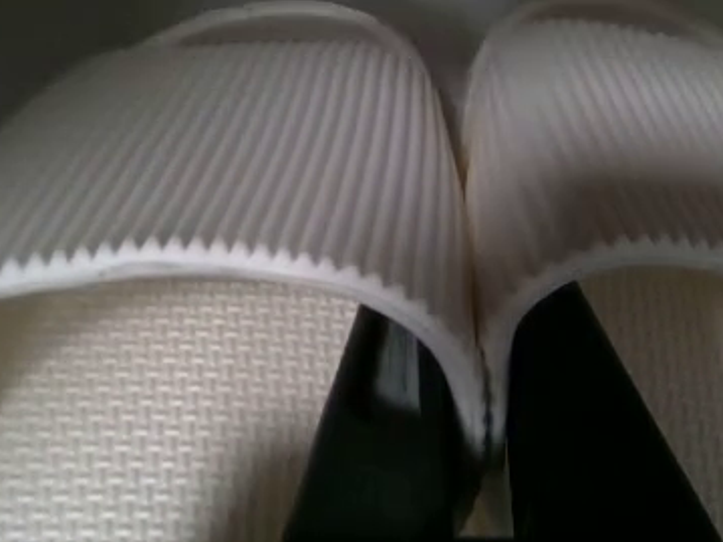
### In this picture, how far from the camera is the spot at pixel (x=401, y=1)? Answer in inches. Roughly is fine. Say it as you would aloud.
Eight inches

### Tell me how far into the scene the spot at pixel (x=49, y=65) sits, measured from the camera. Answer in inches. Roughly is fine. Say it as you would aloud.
Eight inches

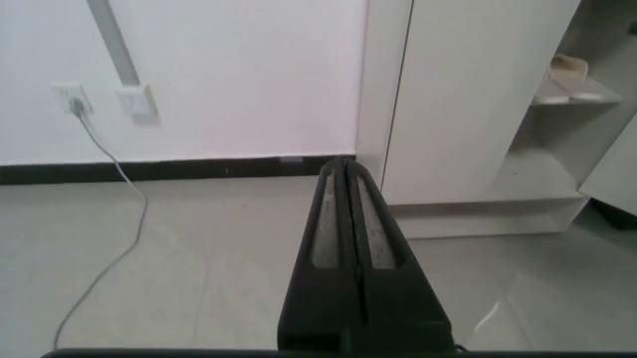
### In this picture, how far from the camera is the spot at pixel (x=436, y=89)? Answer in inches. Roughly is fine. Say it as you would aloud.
Twenty-three inches

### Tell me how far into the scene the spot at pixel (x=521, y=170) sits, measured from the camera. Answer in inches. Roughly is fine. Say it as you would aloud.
Thirty-three inches

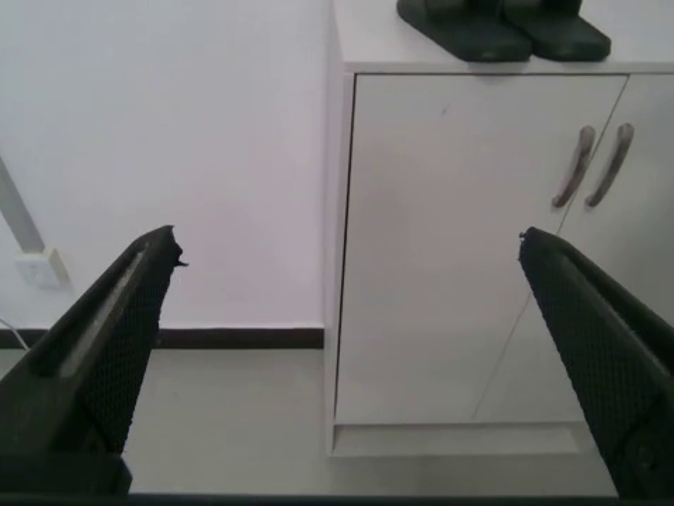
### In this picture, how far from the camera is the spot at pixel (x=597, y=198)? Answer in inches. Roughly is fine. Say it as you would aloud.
Twenty-one inches

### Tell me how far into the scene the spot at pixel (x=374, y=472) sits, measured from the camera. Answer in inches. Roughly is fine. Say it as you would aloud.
Thirty-seven inches

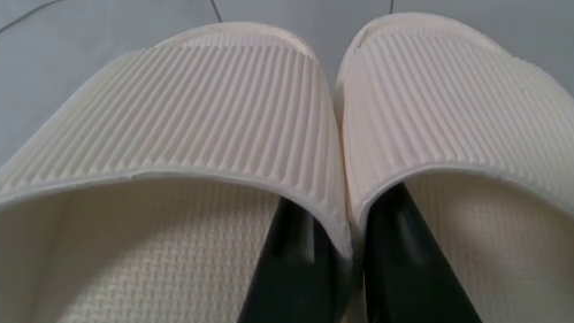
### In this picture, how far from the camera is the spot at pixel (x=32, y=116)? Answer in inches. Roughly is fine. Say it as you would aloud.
Thirty-four inches

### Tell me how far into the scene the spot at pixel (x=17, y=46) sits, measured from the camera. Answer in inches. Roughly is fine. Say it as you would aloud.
Thirty-eight inches

